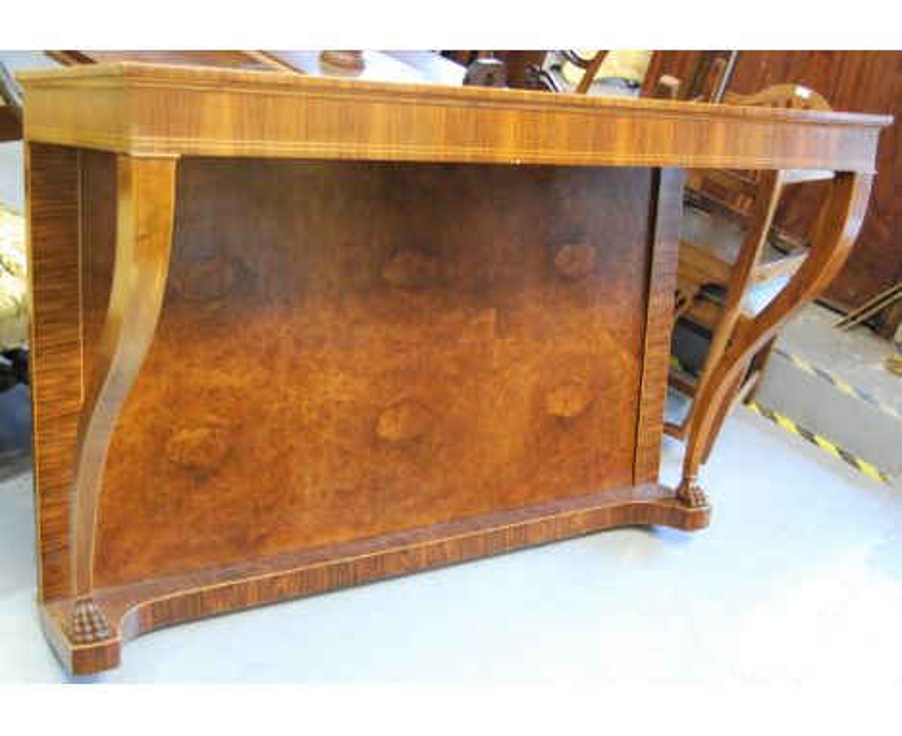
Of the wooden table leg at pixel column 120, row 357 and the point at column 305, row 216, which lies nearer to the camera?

Should be the wooden table leg at pixel column 120, row 357.

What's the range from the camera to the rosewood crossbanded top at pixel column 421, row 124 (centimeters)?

Maybe 242.3 cm.

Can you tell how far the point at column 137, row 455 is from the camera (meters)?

Around 2.810 m.

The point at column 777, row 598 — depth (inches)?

About 129.8 in.

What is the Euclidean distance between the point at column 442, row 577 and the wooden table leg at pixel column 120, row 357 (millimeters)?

1051 mm or so.

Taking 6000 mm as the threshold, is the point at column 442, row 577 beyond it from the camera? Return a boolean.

False

